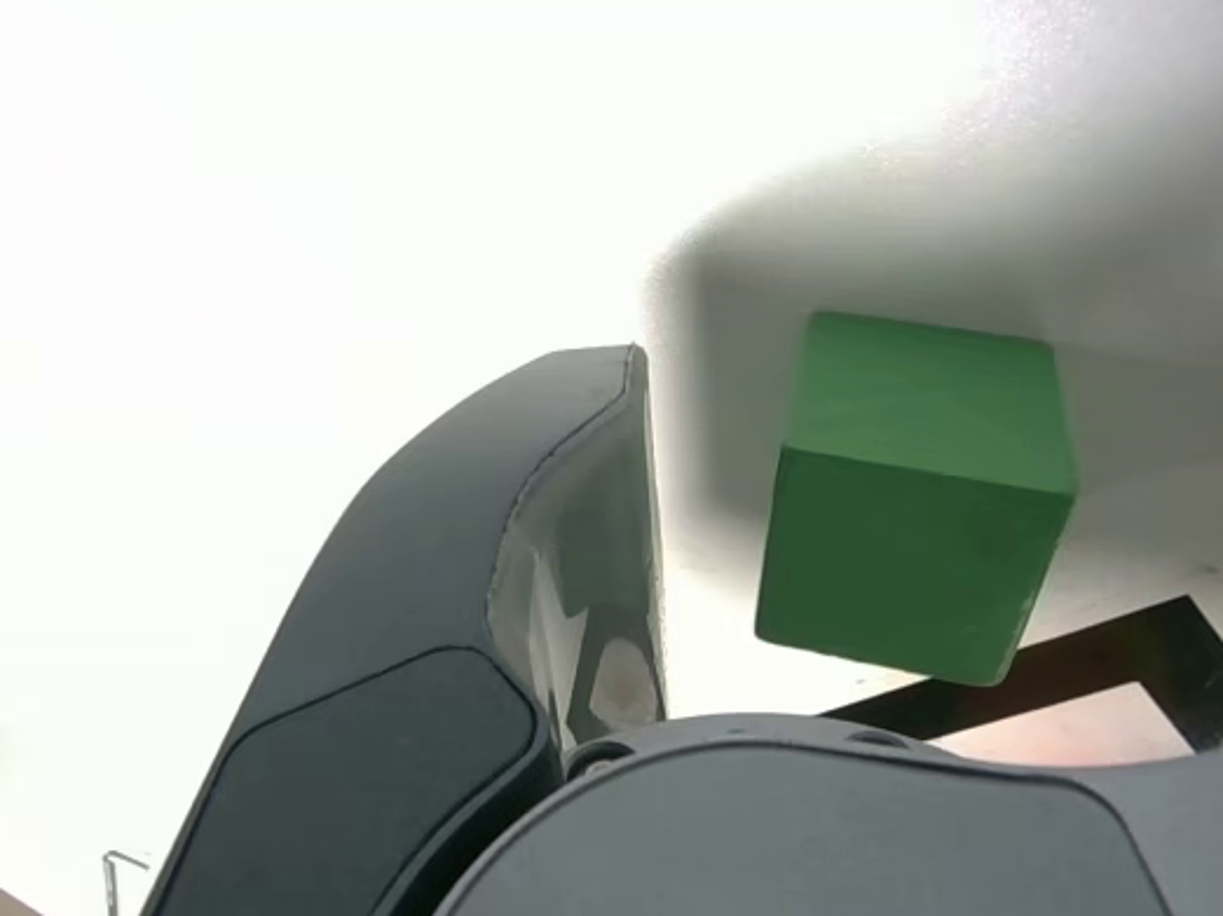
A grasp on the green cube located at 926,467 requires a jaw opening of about 0.038 m.
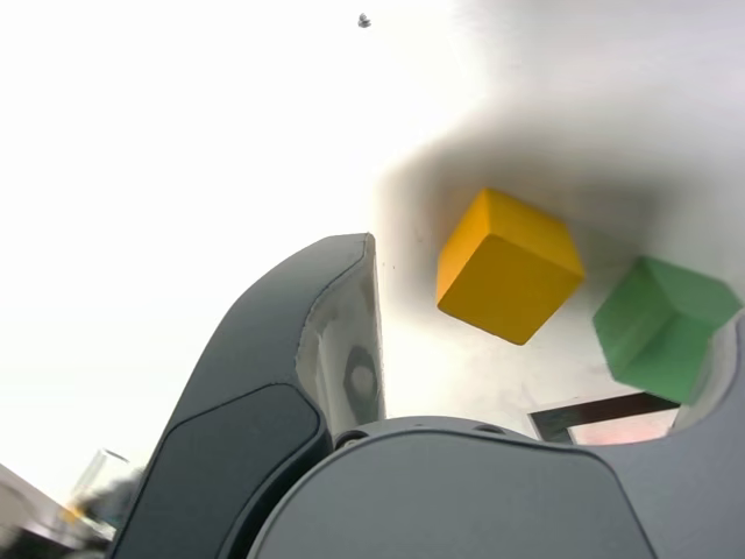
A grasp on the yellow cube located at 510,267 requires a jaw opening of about 0.054 m.
